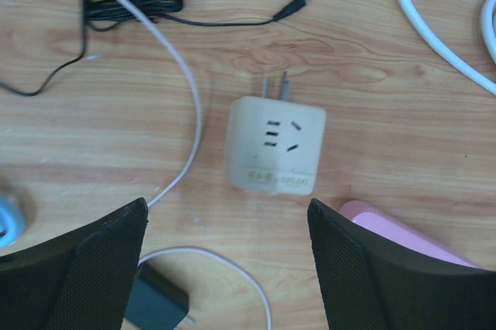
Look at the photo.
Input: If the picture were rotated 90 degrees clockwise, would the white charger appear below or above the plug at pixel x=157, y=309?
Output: below
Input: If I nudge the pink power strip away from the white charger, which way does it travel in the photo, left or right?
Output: right
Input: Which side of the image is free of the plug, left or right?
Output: right
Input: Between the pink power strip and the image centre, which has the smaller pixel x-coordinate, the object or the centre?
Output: the centre
